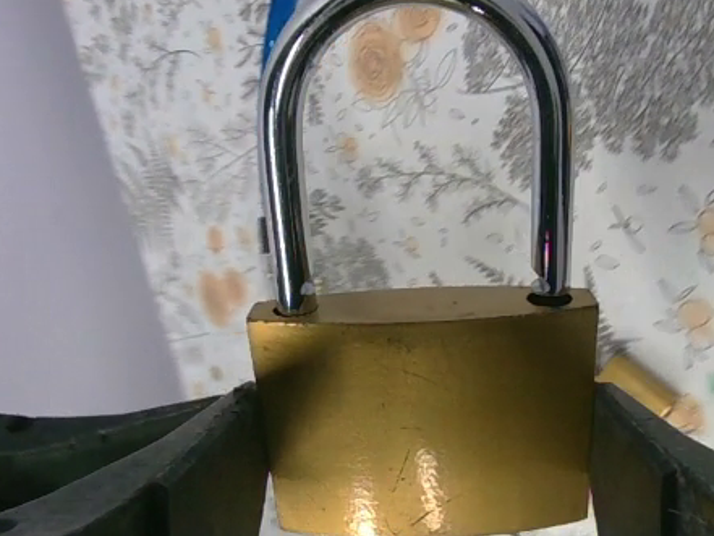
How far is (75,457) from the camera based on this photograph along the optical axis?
0.222 metres

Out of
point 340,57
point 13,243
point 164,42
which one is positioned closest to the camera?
point 340,57

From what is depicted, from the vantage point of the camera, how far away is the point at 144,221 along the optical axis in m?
0.640

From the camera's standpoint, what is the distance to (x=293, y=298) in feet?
0.449

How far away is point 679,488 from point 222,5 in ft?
1.420

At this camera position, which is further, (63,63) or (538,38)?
(63,63)

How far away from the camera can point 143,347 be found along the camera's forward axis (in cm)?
75.6

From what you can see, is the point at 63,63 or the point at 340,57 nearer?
the point at 340,57

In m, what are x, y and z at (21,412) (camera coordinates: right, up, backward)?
(-0.313, -0.137, -0.685)

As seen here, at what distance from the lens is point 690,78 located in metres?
0.236

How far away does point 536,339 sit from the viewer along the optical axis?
0.414 ft

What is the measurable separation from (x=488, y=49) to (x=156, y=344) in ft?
1.824

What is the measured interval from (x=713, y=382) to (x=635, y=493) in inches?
7.04

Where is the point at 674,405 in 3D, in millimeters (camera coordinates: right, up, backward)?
(128, -55, -267)

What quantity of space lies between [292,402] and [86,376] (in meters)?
0.643

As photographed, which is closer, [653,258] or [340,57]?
[653,258]

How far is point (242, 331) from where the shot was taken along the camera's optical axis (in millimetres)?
551

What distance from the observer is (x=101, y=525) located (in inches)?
3.04

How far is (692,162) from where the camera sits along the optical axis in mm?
242

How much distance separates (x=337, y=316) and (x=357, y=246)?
27.8 centimetres

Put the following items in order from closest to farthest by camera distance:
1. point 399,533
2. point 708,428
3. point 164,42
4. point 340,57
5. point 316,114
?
point 399,533 < point 708,428 < point 340,57 < point 316,114 < point 164,42

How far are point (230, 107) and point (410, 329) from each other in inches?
14.96

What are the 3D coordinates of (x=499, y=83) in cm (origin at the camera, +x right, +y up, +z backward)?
(6.2, 7.9, -30.2)
